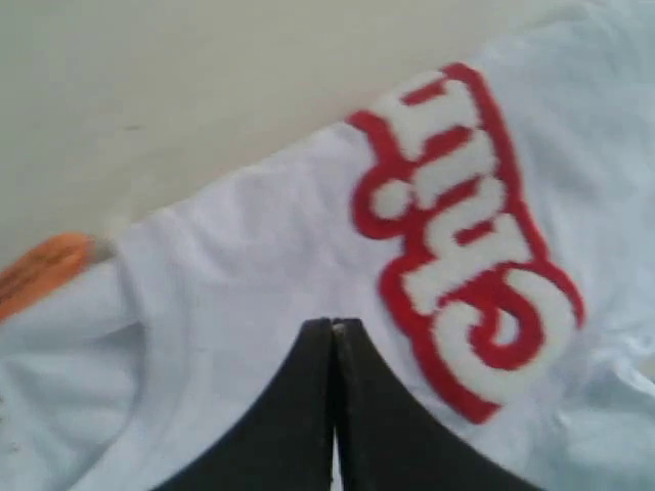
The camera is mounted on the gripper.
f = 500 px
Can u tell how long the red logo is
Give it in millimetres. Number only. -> 165
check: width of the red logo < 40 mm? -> No.
